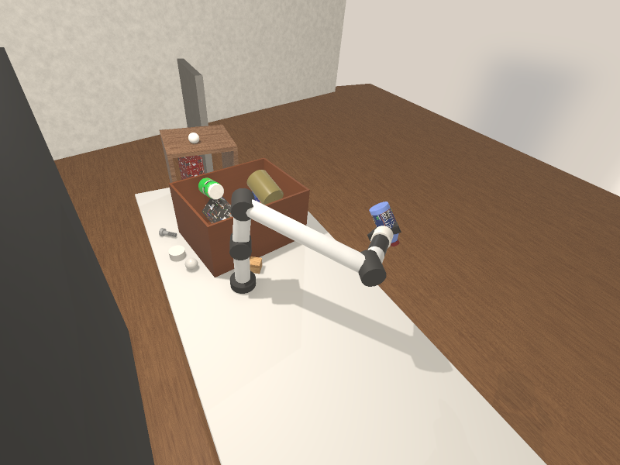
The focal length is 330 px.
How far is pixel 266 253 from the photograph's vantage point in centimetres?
124.6

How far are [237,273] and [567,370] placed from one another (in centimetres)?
210.9

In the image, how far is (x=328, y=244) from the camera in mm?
848

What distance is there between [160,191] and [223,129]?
42.4 centimetres

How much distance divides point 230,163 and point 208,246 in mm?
458

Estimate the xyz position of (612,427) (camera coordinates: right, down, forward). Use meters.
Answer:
(1.586, 1.021, 1.737)

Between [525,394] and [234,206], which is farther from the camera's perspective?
[525,394]

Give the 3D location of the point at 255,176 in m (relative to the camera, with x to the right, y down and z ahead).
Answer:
(-0.195, -0.201, 1.186)

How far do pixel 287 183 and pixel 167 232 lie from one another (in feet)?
1.63

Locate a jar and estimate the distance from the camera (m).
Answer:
[211,188], 1.163 m

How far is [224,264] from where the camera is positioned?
1130mm

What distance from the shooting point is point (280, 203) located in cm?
114.7

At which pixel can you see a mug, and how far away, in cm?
(264, 187), 116.4 cm

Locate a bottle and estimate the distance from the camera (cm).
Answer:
[384, 218], 101.7 cm

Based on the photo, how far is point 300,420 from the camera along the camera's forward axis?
801mm

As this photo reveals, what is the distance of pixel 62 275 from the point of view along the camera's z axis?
35.57 inches

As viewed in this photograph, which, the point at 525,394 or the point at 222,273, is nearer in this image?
the point at 222,273

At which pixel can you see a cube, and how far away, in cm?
[256, 264], 114.3 cm

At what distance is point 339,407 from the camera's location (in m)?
0.83

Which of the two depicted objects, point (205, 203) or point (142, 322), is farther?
point (142, 322)

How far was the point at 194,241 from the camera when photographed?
1.18 m
